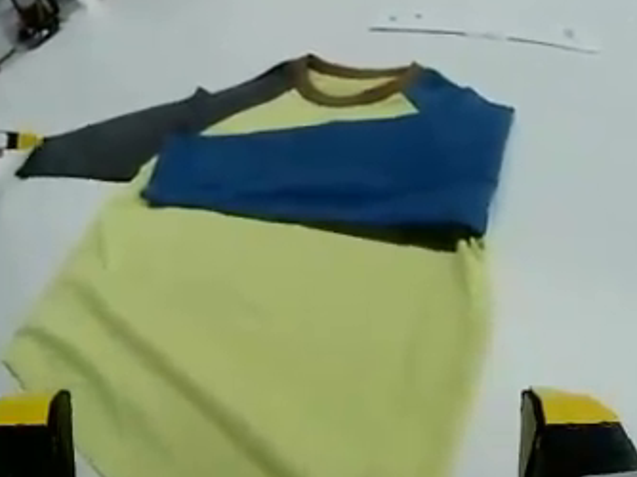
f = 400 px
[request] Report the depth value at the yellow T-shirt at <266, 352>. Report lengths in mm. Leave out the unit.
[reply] 240
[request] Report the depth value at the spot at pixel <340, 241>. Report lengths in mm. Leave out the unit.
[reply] 278
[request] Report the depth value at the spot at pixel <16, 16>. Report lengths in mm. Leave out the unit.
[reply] 3856
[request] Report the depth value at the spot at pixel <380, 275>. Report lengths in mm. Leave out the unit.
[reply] 254
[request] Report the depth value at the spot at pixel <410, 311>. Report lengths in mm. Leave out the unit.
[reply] 233
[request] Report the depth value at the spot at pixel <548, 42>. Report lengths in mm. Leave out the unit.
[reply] 369
